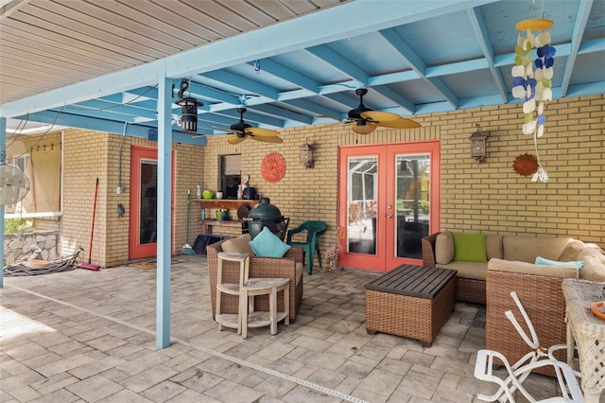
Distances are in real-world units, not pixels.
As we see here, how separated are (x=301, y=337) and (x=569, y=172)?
4275 mm

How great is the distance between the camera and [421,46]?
3.60 m

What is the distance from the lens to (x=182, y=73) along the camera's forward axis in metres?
3.39

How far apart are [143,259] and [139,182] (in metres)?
1.63

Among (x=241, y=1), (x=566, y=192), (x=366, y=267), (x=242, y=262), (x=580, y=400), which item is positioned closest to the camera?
(x=580, y=400)

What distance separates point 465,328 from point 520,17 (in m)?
3.05

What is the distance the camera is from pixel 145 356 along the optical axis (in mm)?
3193

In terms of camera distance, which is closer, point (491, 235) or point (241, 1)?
point (241, 1)

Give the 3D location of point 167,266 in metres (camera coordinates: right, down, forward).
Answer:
(-1.29, 0.62, 3.47)

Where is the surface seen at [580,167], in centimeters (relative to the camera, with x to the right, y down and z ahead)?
(376, -45, 488)

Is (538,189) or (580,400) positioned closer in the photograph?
(580,400)

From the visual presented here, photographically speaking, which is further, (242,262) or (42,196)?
(42,196)

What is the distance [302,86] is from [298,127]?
2885 mm

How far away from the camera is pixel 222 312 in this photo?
4027 millimetres

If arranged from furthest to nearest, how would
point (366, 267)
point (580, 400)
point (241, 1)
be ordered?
point (366, 267)
point (241, 1)
point (580, 400)

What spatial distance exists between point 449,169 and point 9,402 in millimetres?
5824

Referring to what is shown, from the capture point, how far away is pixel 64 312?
14.1 ft

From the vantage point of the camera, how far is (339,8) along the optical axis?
2.49m

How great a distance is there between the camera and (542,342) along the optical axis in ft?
9.36

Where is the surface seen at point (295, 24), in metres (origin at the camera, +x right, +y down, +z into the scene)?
(-0.05, -1.32, 2.70)

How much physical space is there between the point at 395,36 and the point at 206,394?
332 cm

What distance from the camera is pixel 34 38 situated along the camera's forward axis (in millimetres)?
3152

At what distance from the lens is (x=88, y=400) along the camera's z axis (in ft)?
8.15
